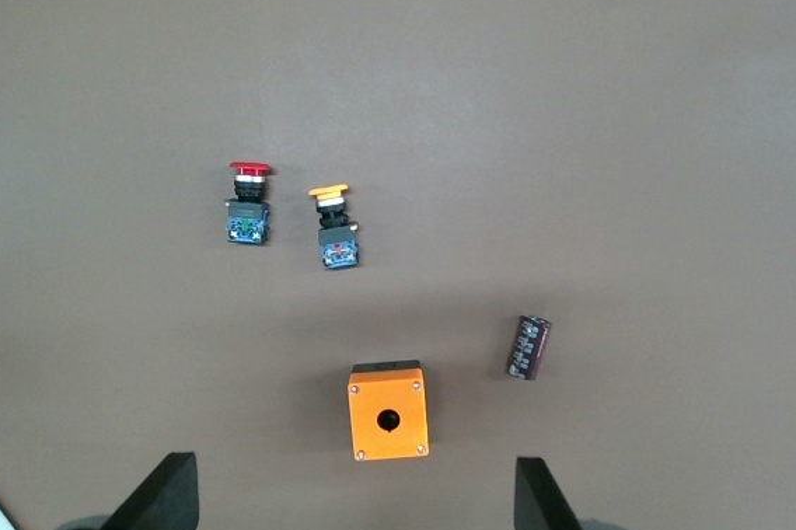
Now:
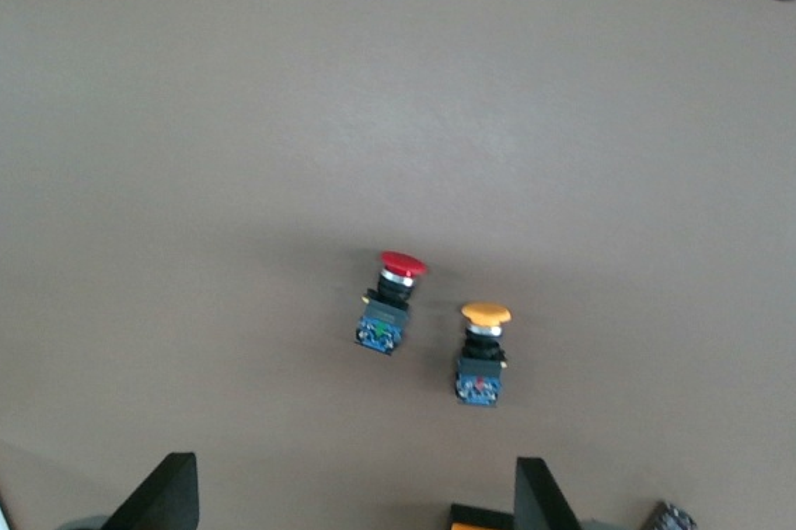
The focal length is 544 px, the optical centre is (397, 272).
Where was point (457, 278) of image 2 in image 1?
[301, 170]
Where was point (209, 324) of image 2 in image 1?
[111, 263]
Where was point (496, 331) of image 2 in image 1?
[339, 201]
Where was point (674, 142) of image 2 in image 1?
[440, 15]
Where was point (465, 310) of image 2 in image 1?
[311, 191]
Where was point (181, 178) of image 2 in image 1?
[56, 146]
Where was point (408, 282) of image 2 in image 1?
[258, 180]
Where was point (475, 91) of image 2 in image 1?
[272, 15]
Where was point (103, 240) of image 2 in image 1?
[4, 215]
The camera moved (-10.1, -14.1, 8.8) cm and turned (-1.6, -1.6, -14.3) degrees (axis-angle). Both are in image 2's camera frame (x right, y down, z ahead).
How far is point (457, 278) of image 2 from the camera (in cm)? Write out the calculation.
Match in image 1: (301, 170)
Lens distortion: small
Corrected for the turn = (301, 170) rotated by (1.6, 1.6, 14.3) degrees = (346, 136)
Parallax in y = 136 - 278 = -142 px
Pixels from centre = 136 - 272 = -136 px
Depth = (focal length · move down - pixels from centre · move ahead) / parallax = (544 · (-14.1) - (-136) · 8.8) / (-142) = (-7670.4 - (-1196.8)) / (-142) = -6473.6 / (-142) = 45.6 cm
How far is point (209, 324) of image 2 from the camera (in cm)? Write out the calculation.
Match in image 1: (111, 263)
Lens distortion: small
Corrected for the turn = (111, 263) rotated by (1.6, 1.6, 14.3) degrees = (142, 180)
Parallax in y = 180 - 324 = -144 px
Pixels from centre = 180 - 272 = -92 px
Depth = (focal length · move down - pixels from centre · move ahead) / parallax = (544 · (-14.1) - (-92) · 8.8) / (-144) = (-7670.4 - (-809.6)) / (-144) = -6860.8 / (-144) = 47.6 cm
